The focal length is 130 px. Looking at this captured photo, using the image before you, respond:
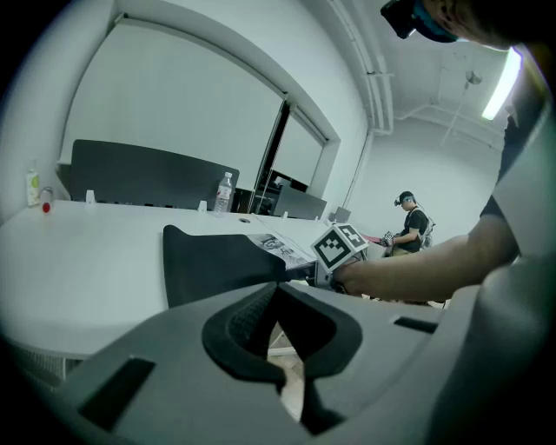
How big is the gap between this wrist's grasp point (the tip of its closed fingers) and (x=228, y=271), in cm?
24.7

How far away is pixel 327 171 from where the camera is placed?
149.8 cm

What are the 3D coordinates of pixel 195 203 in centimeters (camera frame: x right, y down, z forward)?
(-40.0, -8.5, 58.0)

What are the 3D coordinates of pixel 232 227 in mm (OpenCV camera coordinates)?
(-204, 28, 573)

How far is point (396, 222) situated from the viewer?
6.700ft

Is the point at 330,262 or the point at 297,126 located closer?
the point at 330,262

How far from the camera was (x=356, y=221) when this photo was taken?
253.9 centimetres

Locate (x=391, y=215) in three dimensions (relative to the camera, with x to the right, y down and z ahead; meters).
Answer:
(2.226, -0.100, 2.106)

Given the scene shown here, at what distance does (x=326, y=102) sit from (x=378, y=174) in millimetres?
2058

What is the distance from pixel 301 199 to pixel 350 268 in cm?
94.8

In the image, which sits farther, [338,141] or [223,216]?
[338,141]

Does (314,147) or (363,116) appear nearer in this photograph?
(314,147)

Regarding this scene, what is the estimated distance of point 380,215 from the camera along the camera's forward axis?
2247 mm

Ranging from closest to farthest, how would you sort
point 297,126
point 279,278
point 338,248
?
point 338,248 → point 279,278 → point 297,126

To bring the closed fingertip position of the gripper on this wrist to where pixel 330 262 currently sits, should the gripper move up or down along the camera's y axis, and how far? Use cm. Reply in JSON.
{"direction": "down", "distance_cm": 2.1}

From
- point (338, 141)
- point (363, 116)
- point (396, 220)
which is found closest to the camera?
point (338, 141)

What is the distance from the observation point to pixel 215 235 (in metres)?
0.43

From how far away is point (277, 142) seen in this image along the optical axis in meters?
1.04

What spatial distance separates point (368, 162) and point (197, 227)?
3185 millimetres

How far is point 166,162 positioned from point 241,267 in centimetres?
51.9

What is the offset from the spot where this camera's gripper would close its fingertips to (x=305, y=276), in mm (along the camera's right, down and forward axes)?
(56, 76, 177)

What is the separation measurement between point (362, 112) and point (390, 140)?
3.363ft

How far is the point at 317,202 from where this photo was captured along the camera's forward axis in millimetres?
1347

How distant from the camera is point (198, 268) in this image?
273mm

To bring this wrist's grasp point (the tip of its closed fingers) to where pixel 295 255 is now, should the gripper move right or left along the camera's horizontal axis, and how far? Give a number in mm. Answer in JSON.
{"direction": "right", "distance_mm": 66}

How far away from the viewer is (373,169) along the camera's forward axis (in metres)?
2.28

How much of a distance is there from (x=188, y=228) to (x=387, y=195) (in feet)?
10.12
